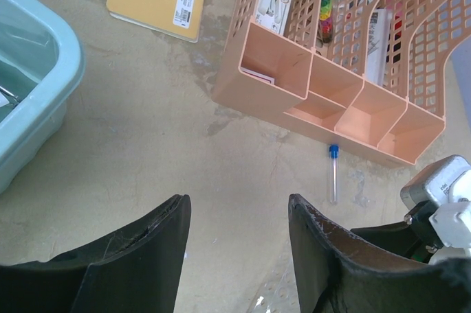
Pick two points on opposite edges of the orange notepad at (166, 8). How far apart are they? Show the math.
Real size: about 10.7 cm
Edges: (107, 0), (201, 13)
Apparent size = sqrt((201 - 107)^2 + (13 - 0)^2) = 95 px
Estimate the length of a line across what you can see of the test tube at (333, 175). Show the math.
Real size: about 8.5 cm
Edges: (333, 145), (333, 204)
Apparent size = 204 - 145 = 59 px
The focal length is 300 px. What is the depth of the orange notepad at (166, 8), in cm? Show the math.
Depth = focal length * real size / apparent size = 300 * 10.7 / 95 = 33.8 cm
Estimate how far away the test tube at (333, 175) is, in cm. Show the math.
Depth = focal length * real size / apparent size = 300 * 8.5 / 59 = 43.2 cm
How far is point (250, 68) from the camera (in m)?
0.39
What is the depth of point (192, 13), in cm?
36.9
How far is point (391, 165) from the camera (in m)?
0.47
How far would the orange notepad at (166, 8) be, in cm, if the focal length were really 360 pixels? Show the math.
Depth = focal length * real size / apparent size = 360 * 10.7 / 95 = 40.5 cm
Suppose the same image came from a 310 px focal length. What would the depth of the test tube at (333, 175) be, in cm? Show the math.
Depth = focal length * real size / apparent size = 310 * 8.5 / 59 = 44.7 cm
